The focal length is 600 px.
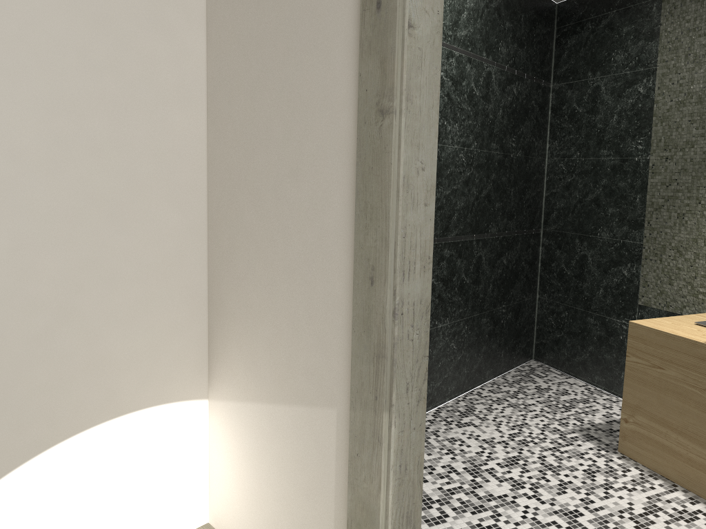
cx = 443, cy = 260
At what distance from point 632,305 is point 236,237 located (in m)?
2.75

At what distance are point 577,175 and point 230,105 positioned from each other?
2.90m

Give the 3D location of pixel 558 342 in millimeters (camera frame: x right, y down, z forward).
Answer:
(890, 642, 4674)

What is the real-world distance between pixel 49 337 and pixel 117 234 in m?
0.38

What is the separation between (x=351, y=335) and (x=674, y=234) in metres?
2.63

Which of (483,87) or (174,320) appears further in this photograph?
(483,87)

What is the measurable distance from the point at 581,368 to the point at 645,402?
1347 mm

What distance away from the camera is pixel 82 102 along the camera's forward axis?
73.8 inches

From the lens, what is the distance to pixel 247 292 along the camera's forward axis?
2.11 m

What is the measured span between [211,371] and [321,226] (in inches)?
37.6

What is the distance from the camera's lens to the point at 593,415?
12.4 feet

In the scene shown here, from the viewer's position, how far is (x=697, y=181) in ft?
11.6

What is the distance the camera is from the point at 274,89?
6.25 feet

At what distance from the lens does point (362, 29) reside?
61.6 inches

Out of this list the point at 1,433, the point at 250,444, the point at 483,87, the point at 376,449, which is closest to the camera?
the point at 376,449

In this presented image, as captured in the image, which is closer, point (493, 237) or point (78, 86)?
point (78, 86)

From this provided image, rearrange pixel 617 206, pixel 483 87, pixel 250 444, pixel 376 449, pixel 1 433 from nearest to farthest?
pixel 376 449
pixel 1 433
pixel 250 444
pixel 483 87
pixel 617 206

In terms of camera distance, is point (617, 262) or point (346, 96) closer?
point (346, 96)

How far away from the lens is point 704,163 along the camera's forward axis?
3501mm

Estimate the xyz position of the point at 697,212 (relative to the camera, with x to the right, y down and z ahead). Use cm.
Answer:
(150, -28, 355)

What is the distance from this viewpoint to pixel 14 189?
1.75 metres

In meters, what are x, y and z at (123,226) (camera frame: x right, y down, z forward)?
(-1.08, -0.11, 2.03)

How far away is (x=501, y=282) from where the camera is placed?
4.34m
